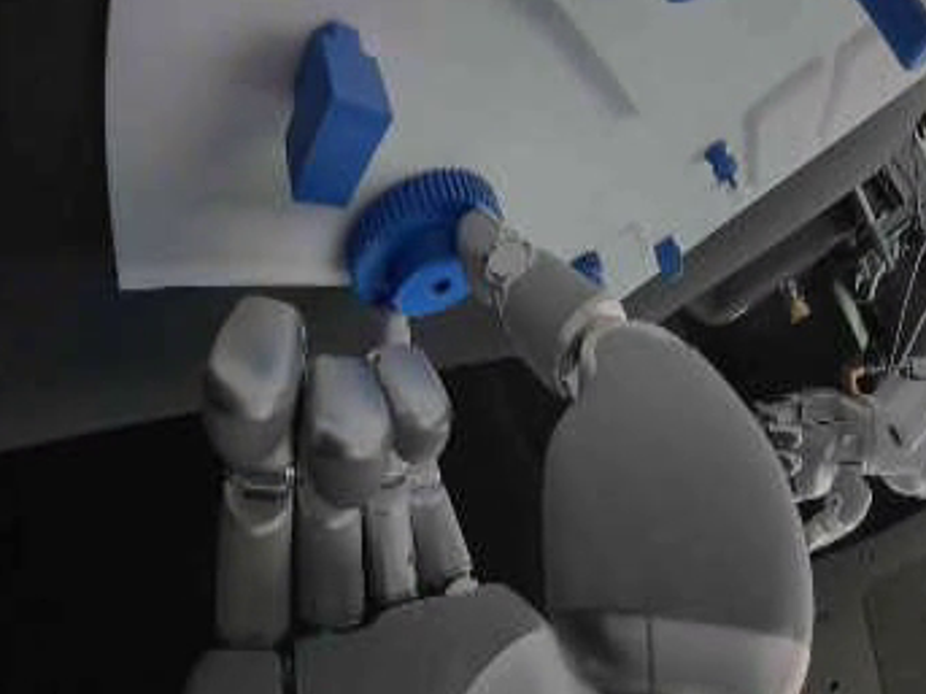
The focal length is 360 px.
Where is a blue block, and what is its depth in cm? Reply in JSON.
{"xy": [341, 112], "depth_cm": 5.1}
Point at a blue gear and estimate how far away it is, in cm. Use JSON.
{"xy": [400, 252], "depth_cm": 11.6}
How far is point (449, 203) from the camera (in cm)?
10.8
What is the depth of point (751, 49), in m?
0.095
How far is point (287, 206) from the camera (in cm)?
9.4
